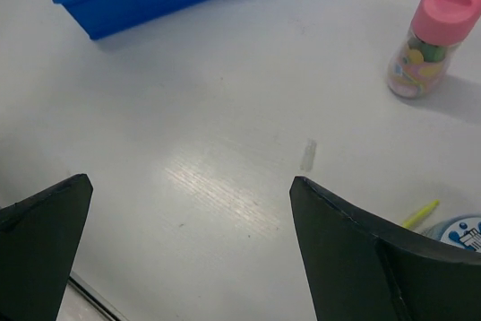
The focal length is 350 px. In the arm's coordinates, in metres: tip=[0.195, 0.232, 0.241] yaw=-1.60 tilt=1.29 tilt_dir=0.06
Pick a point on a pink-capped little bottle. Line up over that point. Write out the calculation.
Pink-capped little bottle: at (448, 12)
Where the gripper would land: (261, 244)
Error right in the image: about 0.162 m
Error up in the image: about 0.146 m
Image right, in the arm's axes = (cos(yaw), sin(yaw)) = (cos(-1.60), sin(-1.60)) = (-0.029, -1.000)
Image up, in the arm's axes = (-sin(yaw), cos(yaw)) = (1.000, -0.029)
Move = error right * image right + error up * image up = 0.162 * (-0.029, -1.000) + 0.146 * (1.000, -0.029) = (0.141, -0.166) m
New position = tip + move = (0.195, 0.232) + (0.141, -0.166) = (0.336, 0.066) m
Length of the move = sqrt(0.141^2 + (-0.166)^2) = 0.218 m
Already lined up (within 0.02 m)? 0.218 >= 0.02, so no
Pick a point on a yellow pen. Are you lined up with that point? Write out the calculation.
Yellow pen: at (425, 211)
Where the gripper would land: (261, 244)
Error right in the image: about 0.150 m
Error up in the image: about 0.025 m
Image right, in the arm's axes = (cos(yaw), sin(yaw)) = (cos(-1.60), sin(-1.60)) = (-0.029, -1.000)
Image up, in the arm's axes = (-sin(yaw), cos(yaw)) = (1.000, -0.029)
Move = error right * image right + error up * image up = 0.150 * (-0.029, -1.000) + 0.025 * (1.000, -0.029) = (0.021, -0.151) m
New position = tip + move = (0.195, 0.232) + (0.021, -0.151) = (0.216, 0.081) m
Length of the move = sqrt(0.021^2 + (-0.151)^2) = 0.152 m
Lined up (within 0.02 m)? 0.152 >= 0.02, so no
